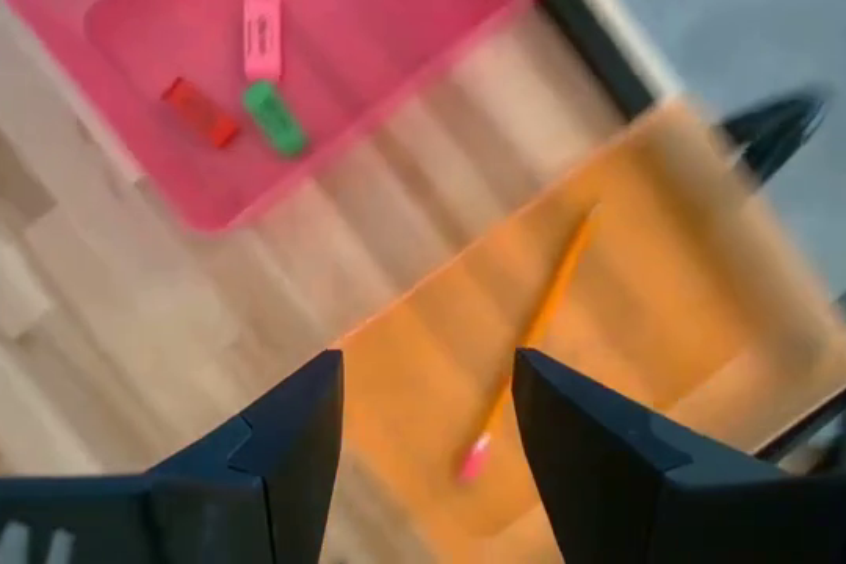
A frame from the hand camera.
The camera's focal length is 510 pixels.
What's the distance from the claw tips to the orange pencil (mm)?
241
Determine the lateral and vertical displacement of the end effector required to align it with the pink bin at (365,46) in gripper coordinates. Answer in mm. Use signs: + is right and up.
(-25, 84)
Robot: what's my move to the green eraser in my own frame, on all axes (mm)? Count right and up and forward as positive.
(-88, 49, 237)
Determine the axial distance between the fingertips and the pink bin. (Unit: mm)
260
